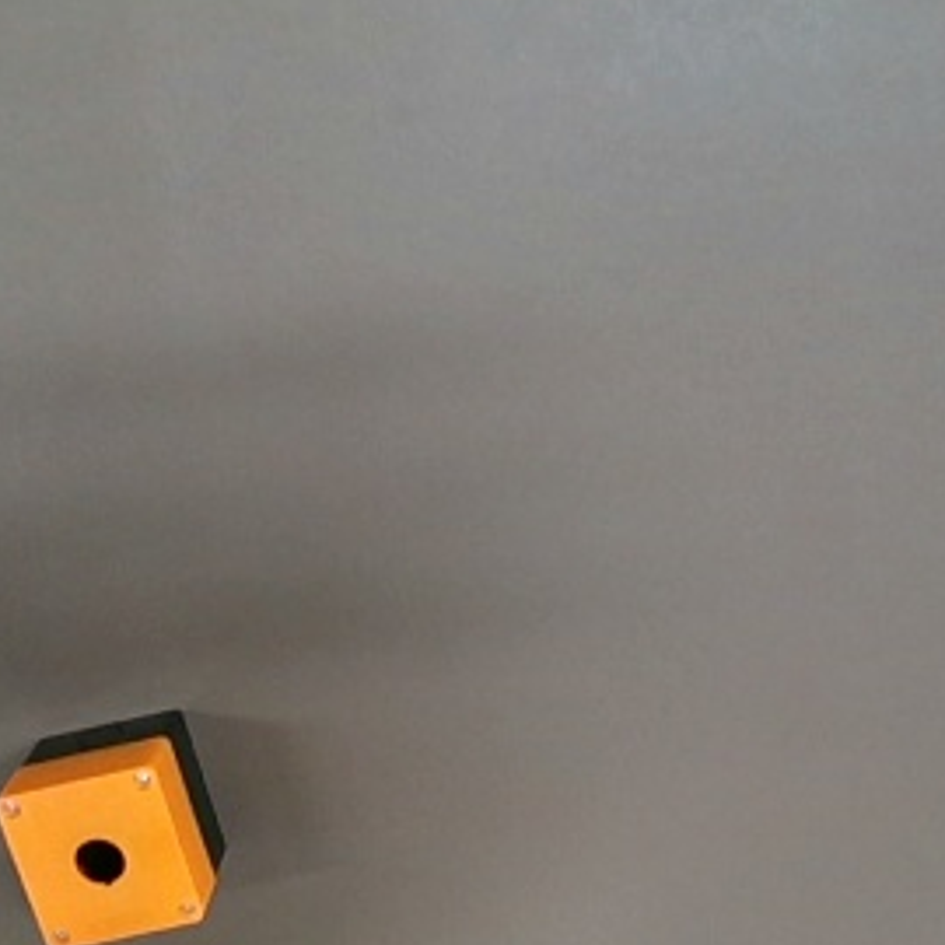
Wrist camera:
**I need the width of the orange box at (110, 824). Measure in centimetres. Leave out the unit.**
8.5

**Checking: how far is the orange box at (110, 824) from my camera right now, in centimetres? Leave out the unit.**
57.4

